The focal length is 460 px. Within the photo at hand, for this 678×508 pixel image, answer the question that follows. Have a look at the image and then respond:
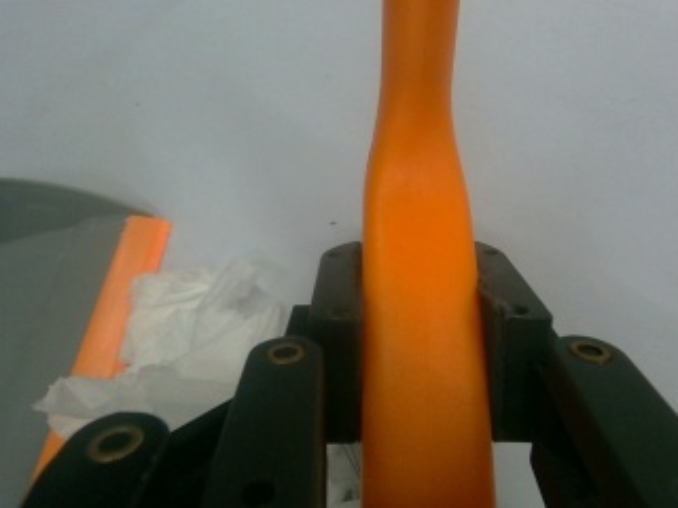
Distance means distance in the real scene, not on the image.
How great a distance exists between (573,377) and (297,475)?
0.040 meters

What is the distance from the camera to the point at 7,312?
0.635 ft

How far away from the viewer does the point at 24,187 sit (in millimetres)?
223

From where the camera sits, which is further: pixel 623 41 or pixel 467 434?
pixel 623 41

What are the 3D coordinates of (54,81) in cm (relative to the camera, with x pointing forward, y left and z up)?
(25.4, 15.1, 9.2)

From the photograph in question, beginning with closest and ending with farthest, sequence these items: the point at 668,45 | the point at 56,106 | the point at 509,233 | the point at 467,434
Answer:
1. the point at 467,434
2. the point at 509,233
3. the point at 668,45
4. the point at 56,106

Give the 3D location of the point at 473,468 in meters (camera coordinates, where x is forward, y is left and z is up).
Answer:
(0.073, -0.022, -0.035)

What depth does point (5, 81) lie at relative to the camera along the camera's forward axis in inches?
10.29

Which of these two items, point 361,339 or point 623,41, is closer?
point 361,339

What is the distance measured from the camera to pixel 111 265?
19.1cm

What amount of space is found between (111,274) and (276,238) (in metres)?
0.068

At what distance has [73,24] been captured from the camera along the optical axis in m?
0.273

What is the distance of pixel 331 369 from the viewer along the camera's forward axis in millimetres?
78

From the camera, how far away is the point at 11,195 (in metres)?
0.222

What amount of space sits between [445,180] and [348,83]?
13.3cm

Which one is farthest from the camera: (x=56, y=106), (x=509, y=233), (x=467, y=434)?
(x=56, y=106)

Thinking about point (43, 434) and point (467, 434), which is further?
point (43, 434)

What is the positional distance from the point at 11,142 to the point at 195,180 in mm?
109

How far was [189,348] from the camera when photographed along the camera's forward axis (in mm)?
167

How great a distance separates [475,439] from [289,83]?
7.43 inches

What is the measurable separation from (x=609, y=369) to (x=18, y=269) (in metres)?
0.222

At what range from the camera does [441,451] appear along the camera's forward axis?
2.88 inches

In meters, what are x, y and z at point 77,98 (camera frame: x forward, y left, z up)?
(0.244, 0.134, 0.080)
